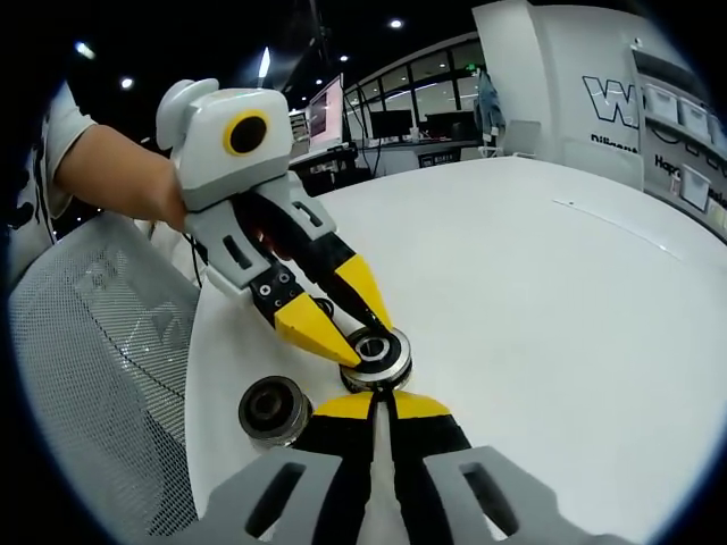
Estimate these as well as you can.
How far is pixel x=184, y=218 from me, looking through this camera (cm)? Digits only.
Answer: 12.0
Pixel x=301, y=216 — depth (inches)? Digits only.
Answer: 5.8
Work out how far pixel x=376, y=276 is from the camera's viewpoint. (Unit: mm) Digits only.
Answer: 230
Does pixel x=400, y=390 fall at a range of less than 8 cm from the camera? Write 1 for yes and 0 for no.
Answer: 0
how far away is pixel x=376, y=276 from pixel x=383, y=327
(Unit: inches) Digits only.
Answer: 3.9
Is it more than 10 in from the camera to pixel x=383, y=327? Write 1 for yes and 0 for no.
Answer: 0
